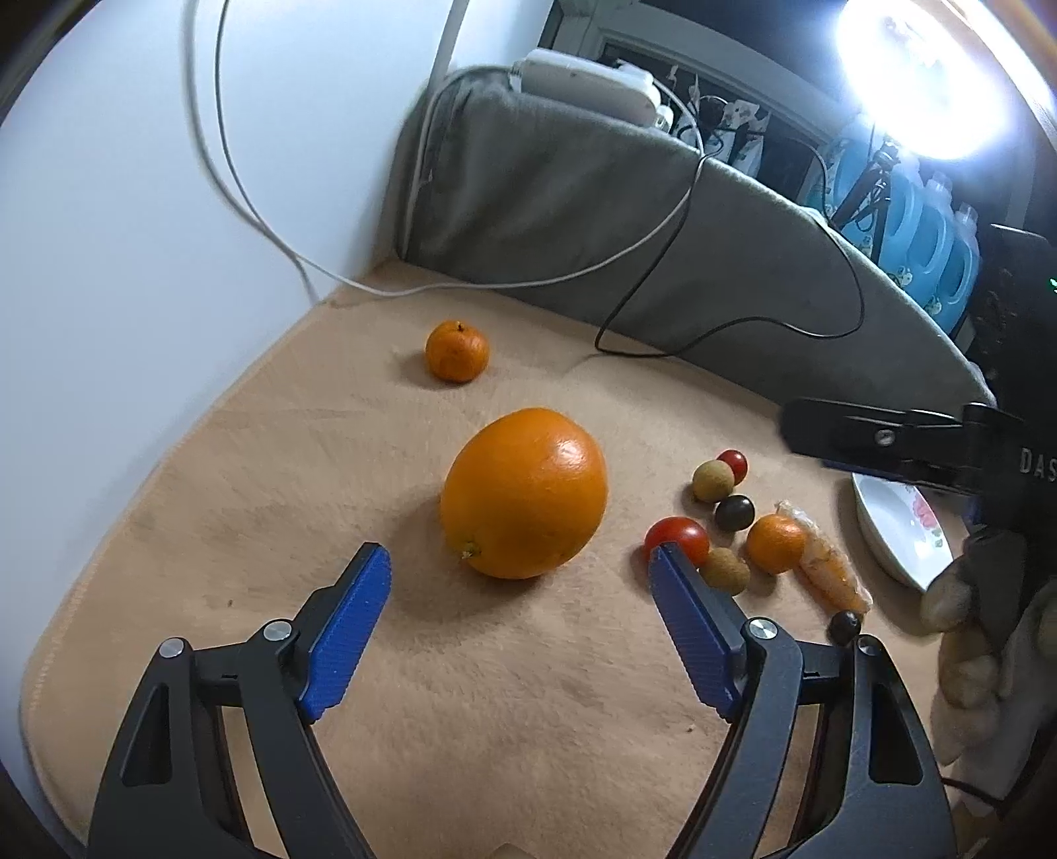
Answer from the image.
For the large orange near column 522, row 496, the width is 5.8cm.
From the lens, the large orange near column 522, row 496 is about 13.6cm away.
